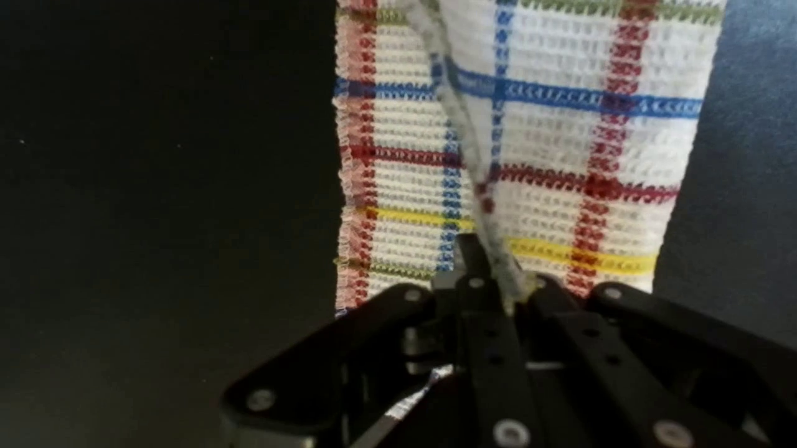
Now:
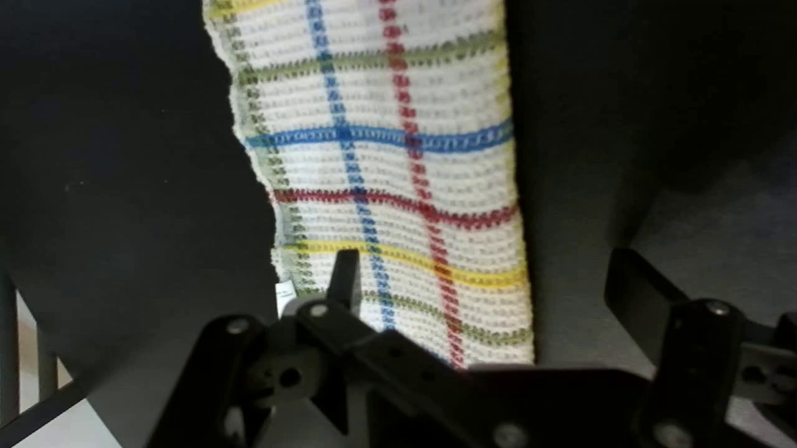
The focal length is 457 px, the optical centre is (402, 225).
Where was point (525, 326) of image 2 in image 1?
hidden
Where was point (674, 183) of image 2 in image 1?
out of view
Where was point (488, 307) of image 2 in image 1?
hidden
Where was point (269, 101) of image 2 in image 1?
[390, 42]
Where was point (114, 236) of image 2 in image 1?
[49, 207]
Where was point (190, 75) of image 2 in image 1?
[273, 4]
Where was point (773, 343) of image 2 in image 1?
on the gripper
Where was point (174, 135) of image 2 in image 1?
[217, 75]
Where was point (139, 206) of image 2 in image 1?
[116, 166]
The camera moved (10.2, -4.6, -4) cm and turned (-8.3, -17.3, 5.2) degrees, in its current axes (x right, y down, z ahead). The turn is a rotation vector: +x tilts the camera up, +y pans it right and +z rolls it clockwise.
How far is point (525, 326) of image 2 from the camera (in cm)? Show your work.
In image 1: hidden, so can't triangulate
Depth ~ 19.3 cm
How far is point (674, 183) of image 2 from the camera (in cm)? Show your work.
In image 1: out of view, so can't triangulate
Depth ~ 14.6 cm
